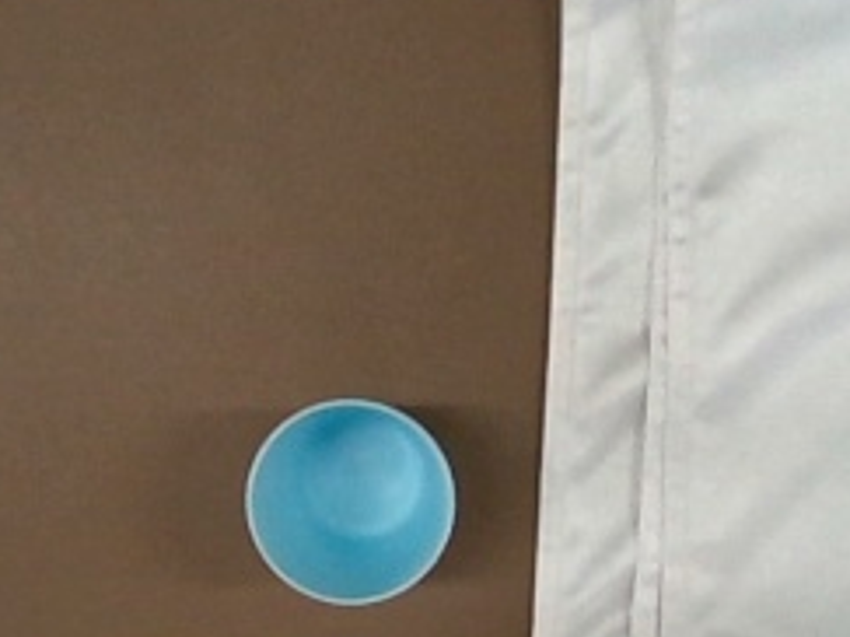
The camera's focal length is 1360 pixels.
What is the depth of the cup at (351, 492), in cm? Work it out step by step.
True size ≈ 8.8 cm
Opposite edges: (351, 400), (351, 603)
Size in pixels = 603 - 400 = 203 px
Depth = focal length * true size / size in pixels = 1360 * 8.8 / 203 = 59.0 cm
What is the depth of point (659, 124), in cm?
55.6
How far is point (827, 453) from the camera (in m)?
0.57
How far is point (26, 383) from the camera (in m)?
0.58
